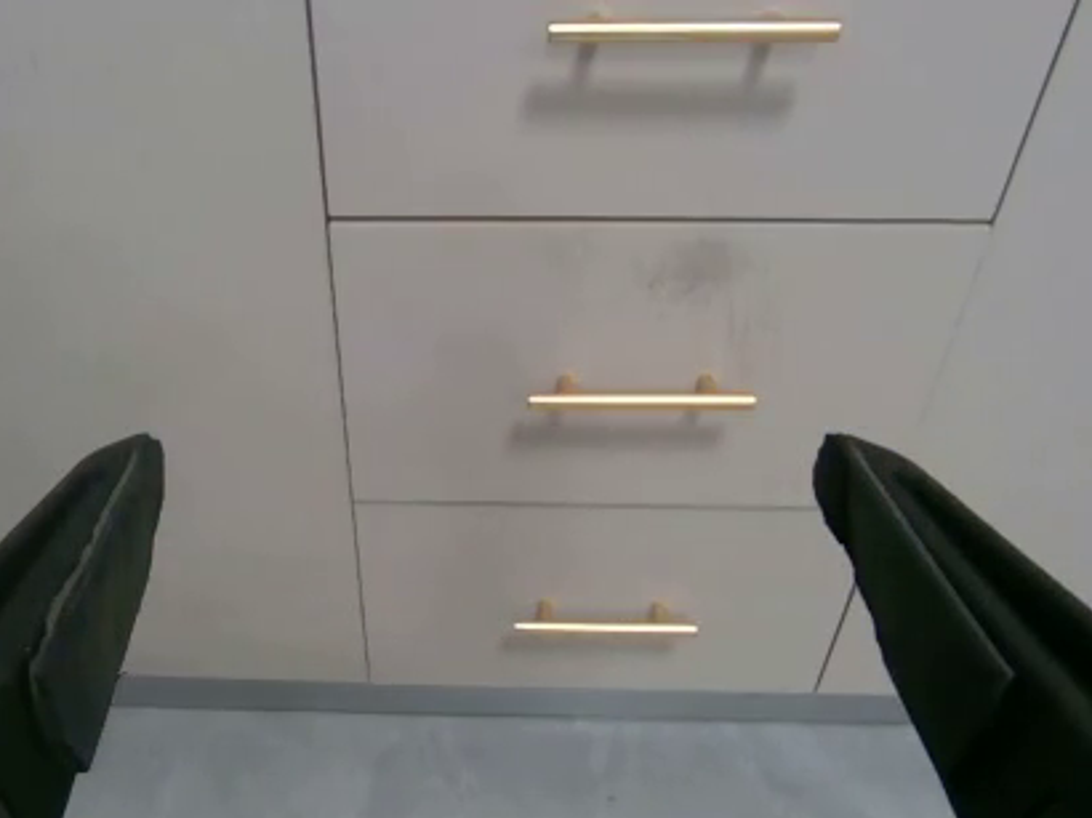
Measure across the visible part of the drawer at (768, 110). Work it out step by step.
Actual span ~ 41.0 cm
Edge pixels: (323, 110), (1032, 110)
Span in pixels = 1032 - 323 = 709 px
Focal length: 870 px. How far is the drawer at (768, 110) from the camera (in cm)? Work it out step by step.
Distance from the camera = focal length * actual span / span in pixels = 870 * 41.0 / 709 = 50.3 cm
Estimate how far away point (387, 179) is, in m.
0.531
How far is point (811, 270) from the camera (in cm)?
55.8
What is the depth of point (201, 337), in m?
0.608
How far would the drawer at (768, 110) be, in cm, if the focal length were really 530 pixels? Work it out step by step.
Distance from the camera = focal length * actual span / span in pixels = 530 * 41.0 / 709 = 30.6 cm
